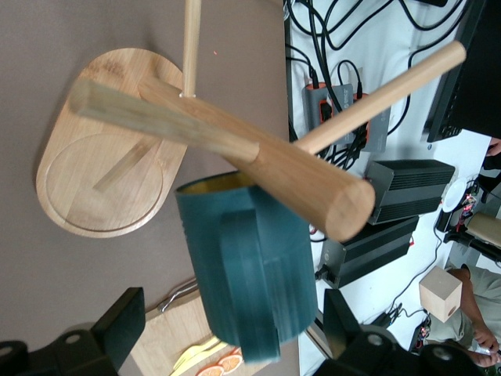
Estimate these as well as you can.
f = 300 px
From this photo, how wide is the cup @ column 249, row 247?
(a) 1.5 inches
(b) 0.9 inches
(c) 2.7 inches
(d) 4.7 inches
(c)
how long is the cup @ column 249, row 247
(a) 18.2 inches
(b) 8.7 inches
(c) 4.1 inches
(d) 38.3 inches
(c)
Which one is more in the foreground, the cutting board @ column 105, row 175 or the cup @ column 249, row 247?
(a) the cup
(b) the cutting board
(a)
